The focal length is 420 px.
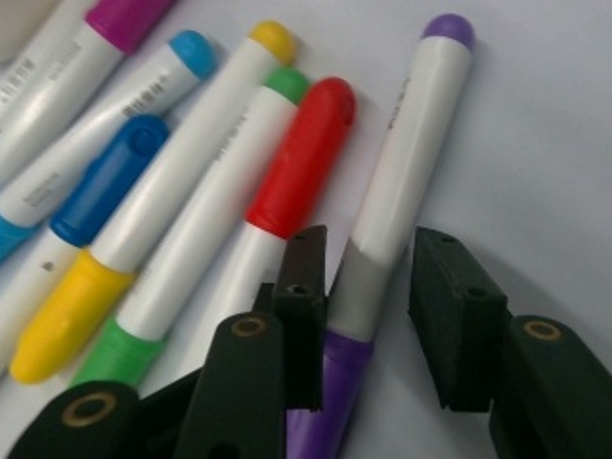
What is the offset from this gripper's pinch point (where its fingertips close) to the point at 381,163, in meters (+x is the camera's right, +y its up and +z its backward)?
(0.006, 0.024, -0.001)

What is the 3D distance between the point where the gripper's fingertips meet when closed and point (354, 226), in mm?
7

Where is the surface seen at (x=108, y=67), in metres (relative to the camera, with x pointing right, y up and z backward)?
(-0.071, 0.058, -0.153)

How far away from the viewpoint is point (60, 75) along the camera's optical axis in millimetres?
149

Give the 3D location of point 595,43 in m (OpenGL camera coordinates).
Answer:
(0.078, 0.050, -0.107)

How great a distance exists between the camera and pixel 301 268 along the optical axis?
0.081 meters

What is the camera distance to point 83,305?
0.433 ft

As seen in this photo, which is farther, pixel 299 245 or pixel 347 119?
pixel 347 119

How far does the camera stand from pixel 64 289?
5.27 inches

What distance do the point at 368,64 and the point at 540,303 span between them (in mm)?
84

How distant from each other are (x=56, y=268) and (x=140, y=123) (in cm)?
5.5

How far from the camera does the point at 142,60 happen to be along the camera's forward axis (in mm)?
155

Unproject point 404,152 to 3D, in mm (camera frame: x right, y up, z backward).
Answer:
(27, 21, -111)

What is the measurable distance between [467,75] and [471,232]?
0.045 m

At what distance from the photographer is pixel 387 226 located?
0.107 metres

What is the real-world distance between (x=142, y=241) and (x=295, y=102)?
6.4cm

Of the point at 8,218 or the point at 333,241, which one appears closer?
the point at 333,241

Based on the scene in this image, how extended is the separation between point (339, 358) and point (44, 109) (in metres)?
0.134

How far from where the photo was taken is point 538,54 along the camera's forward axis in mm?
111

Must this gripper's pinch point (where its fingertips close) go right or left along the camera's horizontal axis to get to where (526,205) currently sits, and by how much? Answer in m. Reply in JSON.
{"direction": "right", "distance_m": 0.044}

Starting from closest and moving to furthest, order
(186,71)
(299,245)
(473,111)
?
(299,245) → (473,111) → (186,71)

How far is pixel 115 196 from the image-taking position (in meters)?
0.139

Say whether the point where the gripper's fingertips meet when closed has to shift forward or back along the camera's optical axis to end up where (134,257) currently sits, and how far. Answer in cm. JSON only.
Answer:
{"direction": "forward", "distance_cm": 2.2}

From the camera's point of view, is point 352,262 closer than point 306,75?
Yes

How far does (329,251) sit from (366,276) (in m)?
0.019

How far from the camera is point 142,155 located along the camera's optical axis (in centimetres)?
13.7

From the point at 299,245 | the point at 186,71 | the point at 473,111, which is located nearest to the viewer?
the point at 299,245
